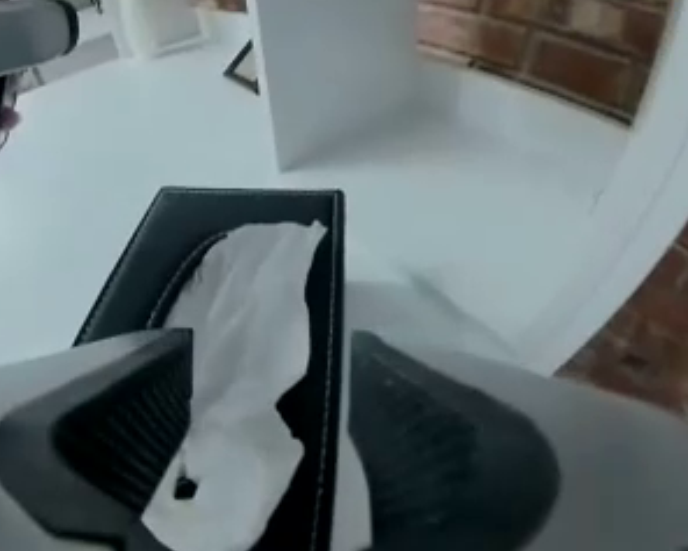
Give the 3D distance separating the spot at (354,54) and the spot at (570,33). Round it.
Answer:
My estimate is 24 cm.
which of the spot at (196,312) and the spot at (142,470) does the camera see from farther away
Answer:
The spot at (196,312) is deeper.
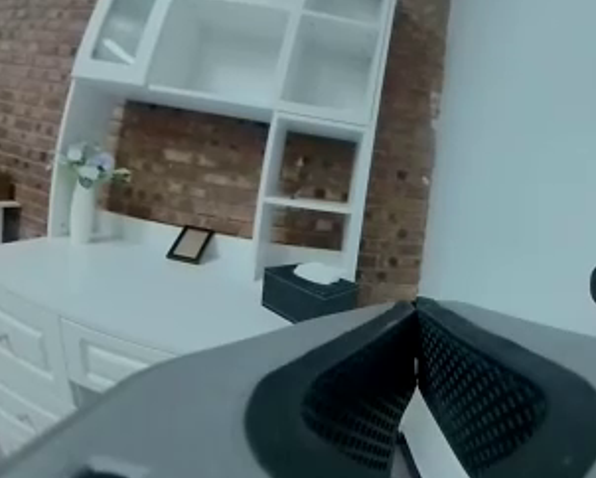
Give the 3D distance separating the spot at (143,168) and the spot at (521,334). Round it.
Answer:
My estimate is 132 cm.
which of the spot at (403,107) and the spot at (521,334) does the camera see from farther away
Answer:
The spot at (403,107) is deeper.
